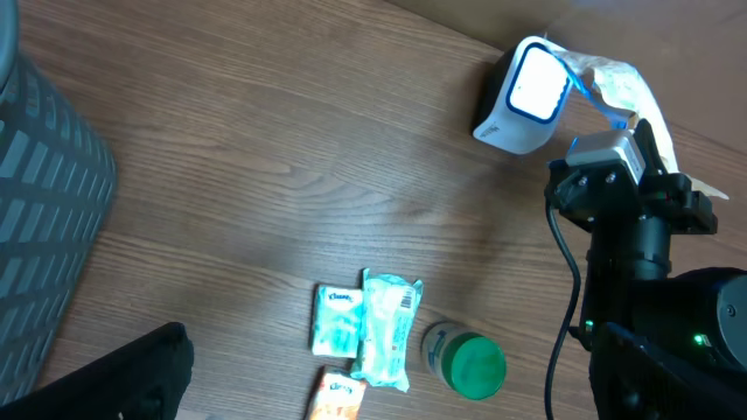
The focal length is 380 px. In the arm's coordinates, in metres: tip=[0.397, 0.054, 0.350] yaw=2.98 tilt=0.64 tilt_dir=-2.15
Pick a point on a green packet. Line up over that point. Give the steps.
Green packet: pixel (392, 296)
Where the gripper would land: (285, 275)
Offset right in the image ~ 0.122 m
Offset up in the image ~ -0.024 m
Image right, in the arm's axes = (cos(yaw), sin(yaw)) = (cos(2.98), sin(2.98)) = (-0.987, 0.161)
Image up, in the arm's axes = (-sin(yaw), cos(yaw)) = (-0.161, -0.987)
Move = offset right * image right + offset up * image up = 0.122 * (-0.987, 0.161) + (-0.024) * (-0.161, -0.987) = (-0.117, 0.043) m
Target = tip + move = (0.397, 0.054) + (-0.117, 0.043) = (0.280, 0.097) m
Distance to move = sqrt((-0.117)**2 + 0.043**2) = 0.125 m
Lined up before the move (within 0.02 m)? 0.125 >= 0.02, so no
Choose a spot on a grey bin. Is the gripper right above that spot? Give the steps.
Grey bin: pixel (58, 168)
Where the gripper would land: (285, 275)
Offset right in the image ~ -0.166 m
Offset up in the image ~ 0.082 m
Image right, in the arm's axes = (cos(yaw), sin(yaw)) = (cos(2.98), sin(2.98)) = (-0.987, 0.161)
Image up, in the arm's axes = (-sin(yaw), cos(yaw)) = (-0.161, -0.987)
Move = offset right * image right + offset up * image up = -0.166 * (-0.987, 0.161) + 0.082 * (-0.161, -0.987) = (0.151, -0.108) m
Target = tip + move = (0.397, 0.054) + (0.151, -0.108) = (0.548, -0.054) m
Distance to move = sqrt(0.151**2 + (-0.108)**2) = 0.186 m
Lined up (within 0.02 m)? 0.186 >= 0.02, so no
